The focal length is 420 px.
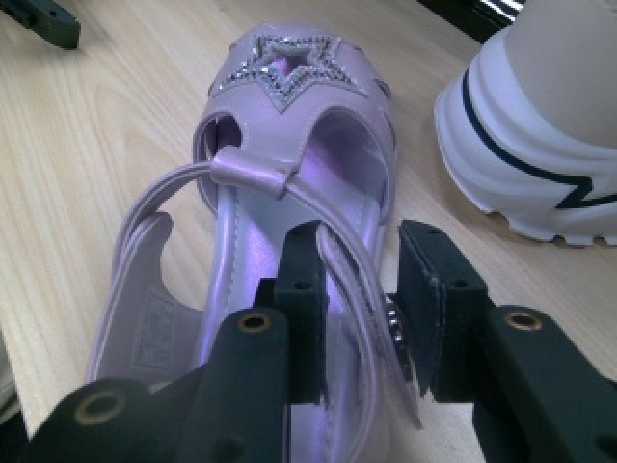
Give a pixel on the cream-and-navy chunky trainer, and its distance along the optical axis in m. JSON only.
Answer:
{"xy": [614, 116], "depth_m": 0.107}

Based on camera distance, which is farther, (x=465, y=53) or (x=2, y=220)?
(x=465, y=53)

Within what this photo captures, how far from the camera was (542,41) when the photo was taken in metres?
0.112

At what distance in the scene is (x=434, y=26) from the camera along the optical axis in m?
0.209

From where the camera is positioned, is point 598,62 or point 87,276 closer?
point 598,62

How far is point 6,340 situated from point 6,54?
175 millimetres

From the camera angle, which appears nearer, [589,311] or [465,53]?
[589,311]

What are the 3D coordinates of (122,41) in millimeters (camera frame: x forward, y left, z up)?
(232, 102, 104)

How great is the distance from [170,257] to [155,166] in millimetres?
46

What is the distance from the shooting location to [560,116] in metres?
0.114

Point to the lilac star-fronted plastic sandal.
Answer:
(290, 163)

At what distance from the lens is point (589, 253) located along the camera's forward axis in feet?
0.453

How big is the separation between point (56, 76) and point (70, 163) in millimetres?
67

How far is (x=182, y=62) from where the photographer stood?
217mm

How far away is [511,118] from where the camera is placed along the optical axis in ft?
0.403

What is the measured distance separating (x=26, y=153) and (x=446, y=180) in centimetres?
18.5

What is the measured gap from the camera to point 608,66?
100mm

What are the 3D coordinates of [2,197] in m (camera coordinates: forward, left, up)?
(0.181, 0.129, 0.014)

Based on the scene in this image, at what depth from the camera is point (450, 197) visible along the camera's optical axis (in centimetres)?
15.6
